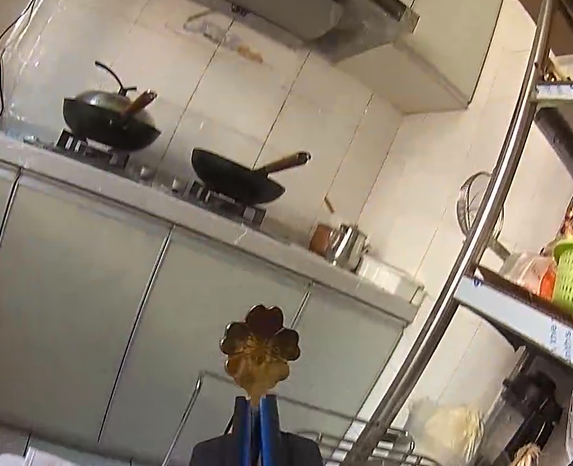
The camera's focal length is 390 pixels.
Question: For my depth test, please say which of the surface at (x=461, y=84) and the surface at (x=380, y=191) is the farther object. Use a full sentence.
Answer: Looking at the surface at (x=461, y=84) and the surface at (x=380, y=191), the one further back is the surface at (x=380, y=191).

Question: Depth of the surface at (x=335, y=2) from the viewer? Use a full sentence.
Answer: The range from the camera to the surface at (x=335, y=2) is 1091 millimeters.

Question: For this photo, is the surface at (x=382, y=365) or the surface at (x=116, y=276) closer to the camera? Use a full sentence.
Answer: Of the surface at (x=382, y=365) and the surface at (x=116, y=276), the one in front from the camera's view is the surface at (x=116, y=276).

Question: How much distance lies between the surface at (x=380, y=191) and the surface at (x=116, y=276), point to point? Use a full sentence.
Answer: Measured point to point, the surface at (x=380, y=191) and the surface at (x=116, y=276) are 1140 millimeters apart.

Question: Can you tell if the surface at (x=382, y=104) is more than 1000 millimeters away from the camera? Reply YES or NO.
Answer: YES

